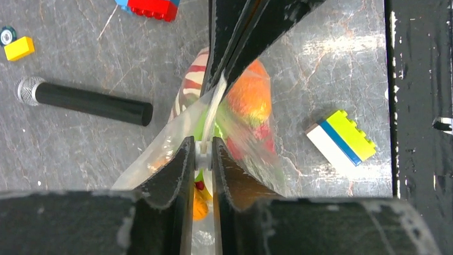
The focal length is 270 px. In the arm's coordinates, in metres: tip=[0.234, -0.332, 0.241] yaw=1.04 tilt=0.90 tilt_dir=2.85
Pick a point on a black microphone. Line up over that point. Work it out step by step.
Black microphone: pixel (129, 110)
Going straight down, the gripper lands at: (253, 118)
Offset right in the picture ≈ -0.172 m
Offset up in the picture ≈ 0.011 m
Picture right, in the arm's axes = (cos(yaw), sin(yaw)) = (cos(1.04), sin(1.04)) = (0.506, 0.862)
Picture up, in the arm's axes = (-sin(yaw), cos(yaw)) = (-0.862, 0.506)
Move = offset right × picture right + offset up × picture up = -0.172 × (0.506, 0.862) + 0.011 × (-0.862, 0.506) = (-0.097, -0.143) m
New position = tip + move = (0.234, -0.332) + (-0.097, -0.143) = (0.137, -0.475) m
Length of the move = √((-0.097)² + (-0.143)²) = 0.173 m
Lined up already (within 0.02 m)? 0.173 ≥ 0.02, so no
